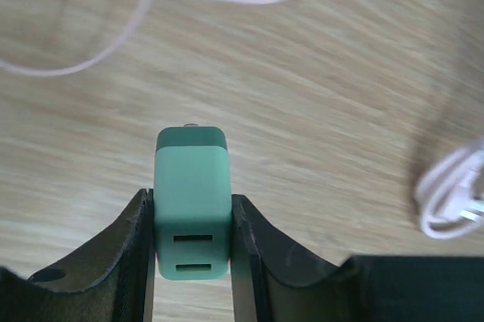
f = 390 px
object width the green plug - 1.0 inches.
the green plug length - 2.3 inches.
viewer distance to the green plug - 5.2 inches.
